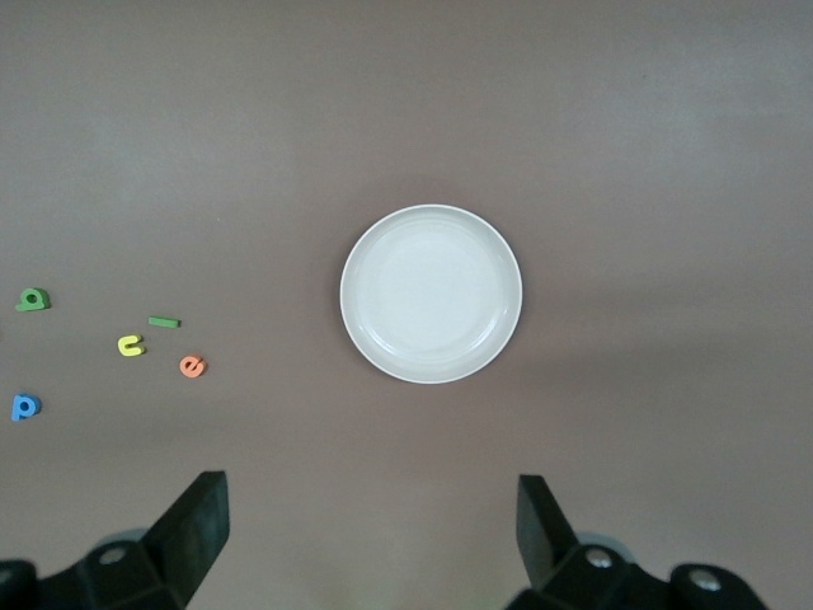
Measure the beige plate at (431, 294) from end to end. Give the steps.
Physical span ~ 19.9 cm
Edge pixels: (339, 294), (522, 294)
Span in pixels = 522 - 339 = 183 px
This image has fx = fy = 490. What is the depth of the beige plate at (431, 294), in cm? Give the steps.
Distance = focal length * physical span / span in pixels = 490 * 19.9 / 183 = 53.3 cm
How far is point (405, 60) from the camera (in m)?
0.506
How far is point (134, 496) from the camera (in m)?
0.607
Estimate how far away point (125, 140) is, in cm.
51.9
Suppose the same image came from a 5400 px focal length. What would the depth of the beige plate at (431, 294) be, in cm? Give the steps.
Distance = focal length * physical span / span in pixels = 5400 * 19.9 / 183 = 587.2 cm
